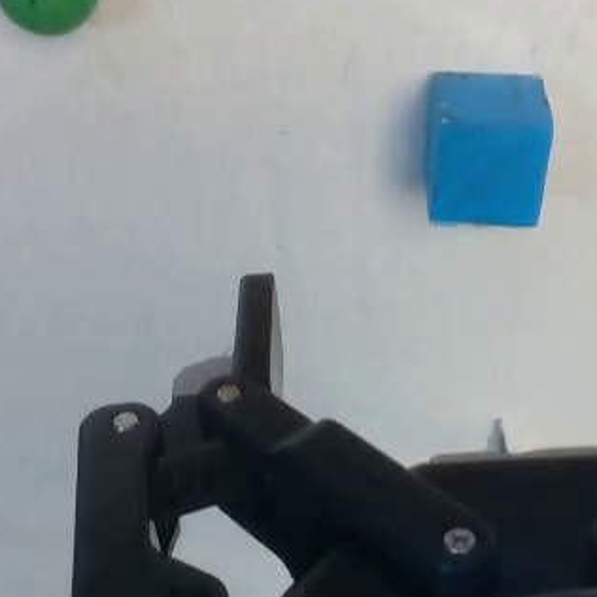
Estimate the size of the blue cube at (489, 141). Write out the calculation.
True span ≈ 6.7 cm
Endpoints: (485, 224), (493, 73)
Span in the image = √((493 - 485)² + (224 - 73)²) = 151 px
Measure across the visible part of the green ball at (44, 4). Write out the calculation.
True span ≈ 3.7 cm
Endpoints: (0, 4), (95, 4)
Span in the image = 95 - 0 = 95 px
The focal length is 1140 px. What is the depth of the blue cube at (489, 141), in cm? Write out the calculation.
Depth = focal length × true span / span in the image = 1140 × 6.7 / 151 = 50.6 cm
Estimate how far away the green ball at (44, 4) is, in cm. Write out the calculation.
Depth = focal length × true span / span in the image = 1140 × 3.7 / 95 = 44.4 cm
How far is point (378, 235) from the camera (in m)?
0.572
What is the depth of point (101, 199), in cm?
56.3
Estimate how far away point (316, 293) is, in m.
0.597
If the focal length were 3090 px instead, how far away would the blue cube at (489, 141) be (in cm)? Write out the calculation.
Depth = focal length × true span / span in the image = 3090 × 6.7 / 151 = 137.1 cm
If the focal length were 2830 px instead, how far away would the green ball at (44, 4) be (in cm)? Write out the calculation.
Depth = focal length × true span / span in the image = 2830 × 3.7 / 95 = 110.2 cm
